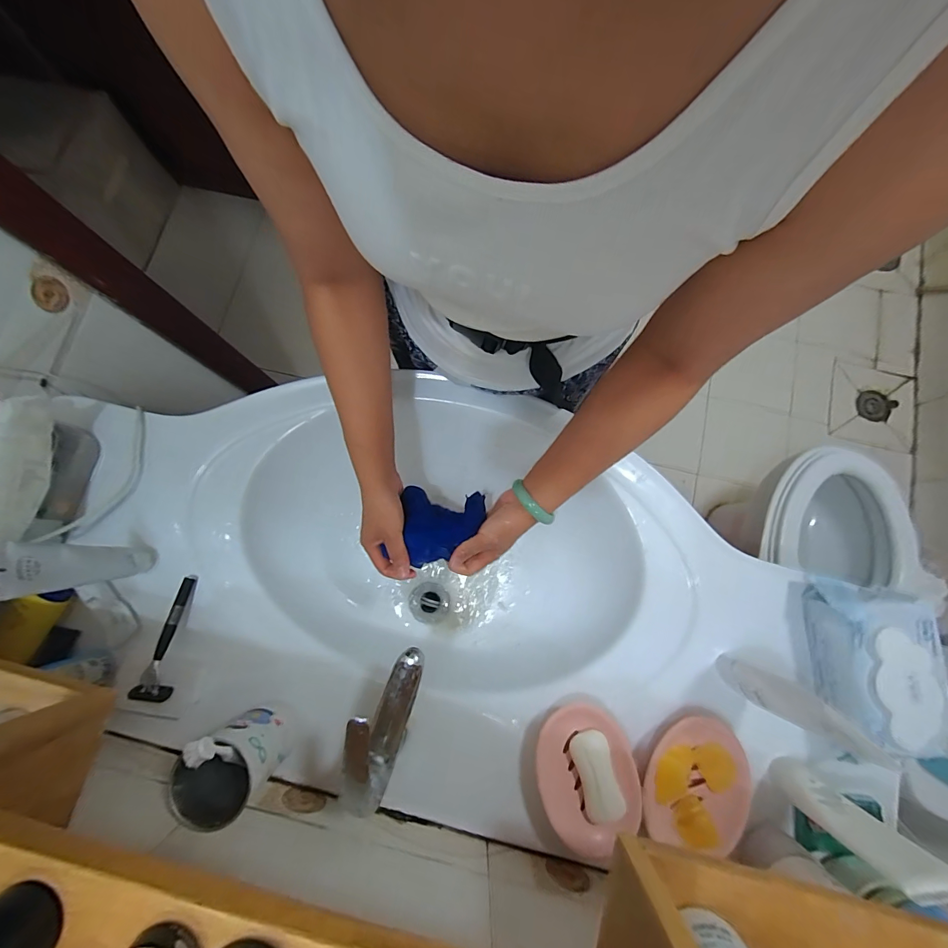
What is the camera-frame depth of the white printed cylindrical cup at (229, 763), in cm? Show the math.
Edges: (270, 708), (179, 823)
True size parallel to the image plane ≈ 14.6 cm
Size in pixels = sqrt((270 - 179)^2 + (823 - 708)^2) = 147 px
Focal length ≈ 400 px
Distance from the camera = focal length * true size / size in pixels = 400 * 14.6 / 147 = 39.7 cm
